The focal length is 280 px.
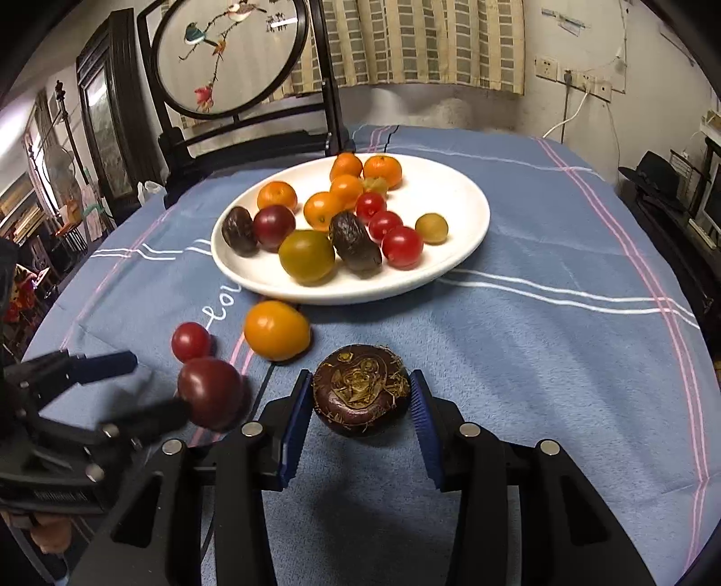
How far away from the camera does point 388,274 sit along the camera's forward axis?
8.05 inches

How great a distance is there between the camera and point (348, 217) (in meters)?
0.182

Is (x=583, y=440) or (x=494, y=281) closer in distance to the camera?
(x=583, y=440)

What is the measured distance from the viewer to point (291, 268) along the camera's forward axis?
190mm

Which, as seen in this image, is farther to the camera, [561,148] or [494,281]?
[561,148]

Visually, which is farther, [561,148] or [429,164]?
[561,148]

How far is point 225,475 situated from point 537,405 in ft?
0.507

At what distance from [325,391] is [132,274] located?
0.340 m

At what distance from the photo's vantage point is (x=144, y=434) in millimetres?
85

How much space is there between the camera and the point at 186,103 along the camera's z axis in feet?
1.043

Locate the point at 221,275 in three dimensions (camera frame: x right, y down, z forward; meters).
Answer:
(-0.132, -0.030, 0.236)

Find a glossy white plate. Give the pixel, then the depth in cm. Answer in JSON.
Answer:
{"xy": [469, 199], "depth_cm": 23.6}

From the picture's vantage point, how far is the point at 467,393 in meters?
0.142

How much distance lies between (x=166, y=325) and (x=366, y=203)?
0.695ft

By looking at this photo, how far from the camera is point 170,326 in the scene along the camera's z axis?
0.201m

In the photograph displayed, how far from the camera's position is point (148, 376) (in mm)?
169

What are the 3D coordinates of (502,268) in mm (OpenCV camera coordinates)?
(114, -31, 203)

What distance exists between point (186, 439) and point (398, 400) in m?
0.138
